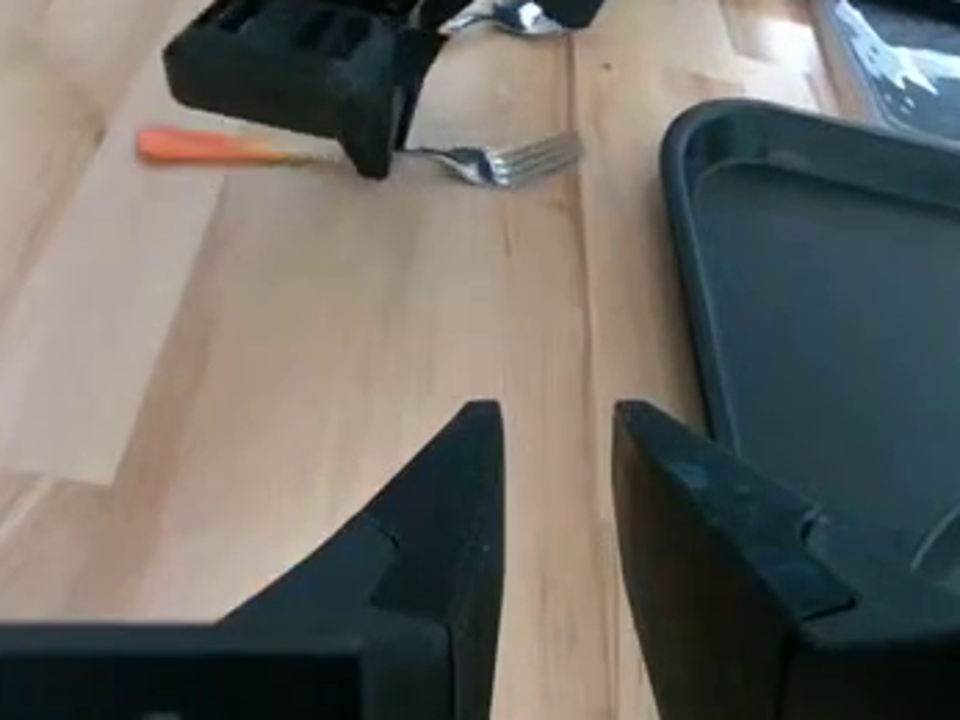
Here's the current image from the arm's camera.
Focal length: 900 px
> How far laterally do the gripper fingers have to travel to be aligned with the fork near (493, 167)?
Around 8 mm to the left.
> What is the projected distance from the fingertips to the fork near (493, 167) along the approach direction?
Something like 264 mm.
